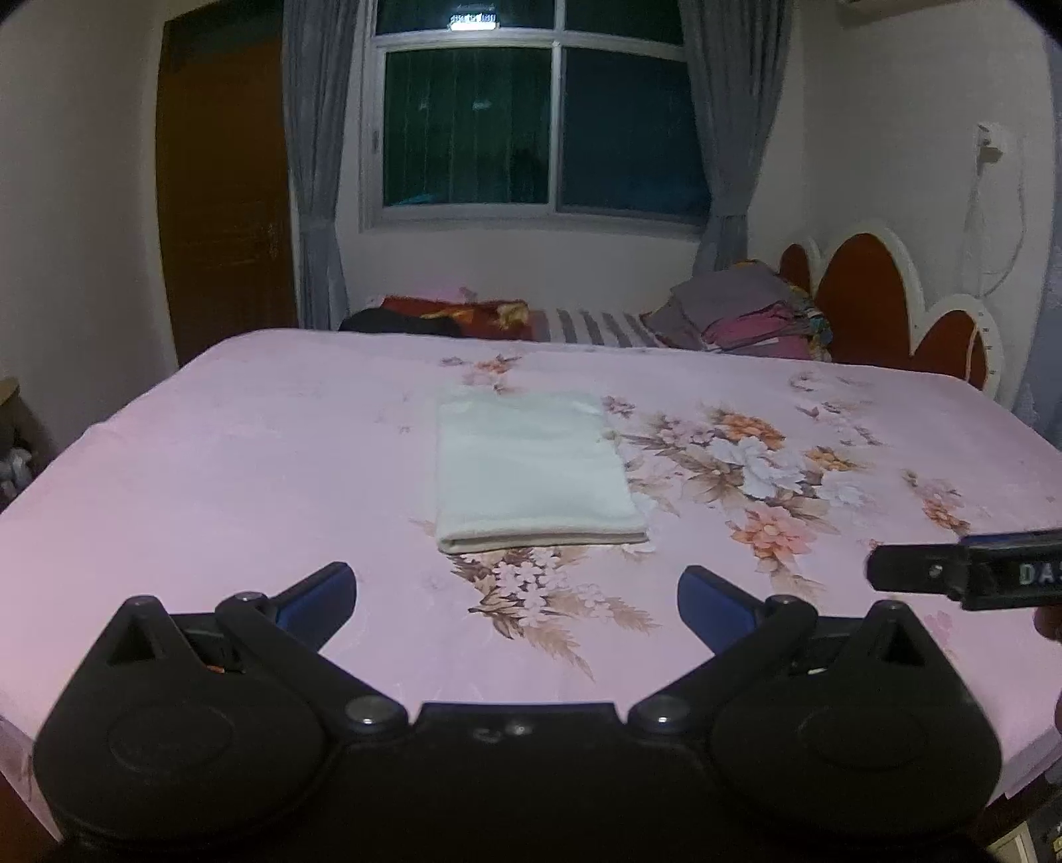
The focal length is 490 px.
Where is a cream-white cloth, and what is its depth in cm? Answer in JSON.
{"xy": [529, 469], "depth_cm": 48.1}
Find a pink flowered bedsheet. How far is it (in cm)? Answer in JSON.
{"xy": [285, 457], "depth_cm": 51.8}
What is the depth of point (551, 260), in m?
2.123
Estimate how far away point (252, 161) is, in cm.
177.0
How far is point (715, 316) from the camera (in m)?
1.698
